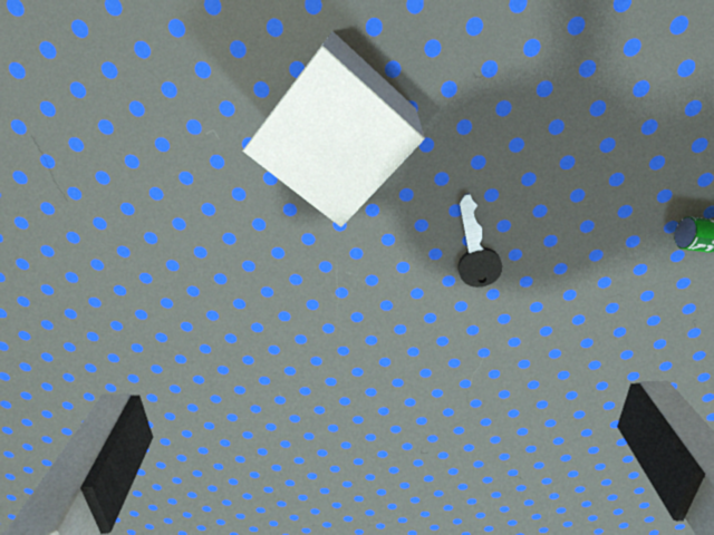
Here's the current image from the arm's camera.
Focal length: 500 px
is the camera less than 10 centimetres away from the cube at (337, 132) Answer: no
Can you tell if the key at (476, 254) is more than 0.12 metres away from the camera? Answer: yes
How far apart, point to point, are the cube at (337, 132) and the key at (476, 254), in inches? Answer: 3.9 inches
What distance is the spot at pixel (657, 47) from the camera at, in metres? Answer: 0.185 metres
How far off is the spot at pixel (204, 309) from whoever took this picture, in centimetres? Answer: 25.3 centimetres
